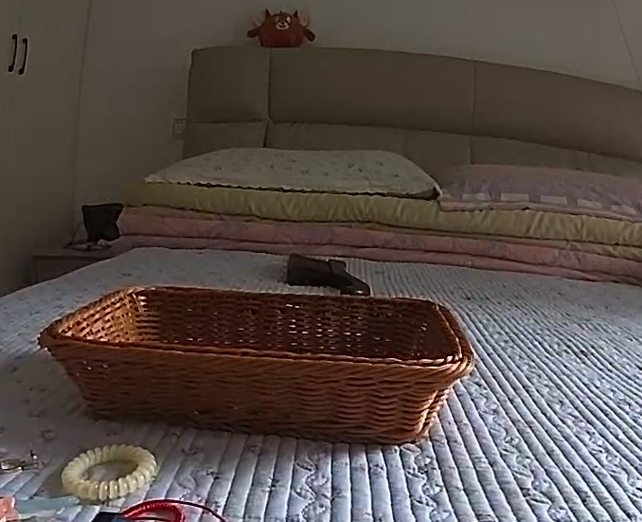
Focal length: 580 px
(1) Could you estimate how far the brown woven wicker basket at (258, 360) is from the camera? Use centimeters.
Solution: 32.9 cm
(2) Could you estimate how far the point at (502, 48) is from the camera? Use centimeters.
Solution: 194.1 cm
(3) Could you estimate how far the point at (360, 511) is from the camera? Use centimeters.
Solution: 27.9 cm
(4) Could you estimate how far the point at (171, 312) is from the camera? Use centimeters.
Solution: 51.4 cm
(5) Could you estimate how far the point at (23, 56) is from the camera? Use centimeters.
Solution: 169.0 cm
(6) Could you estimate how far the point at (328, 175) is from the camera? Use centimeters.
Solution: 139.9 cm
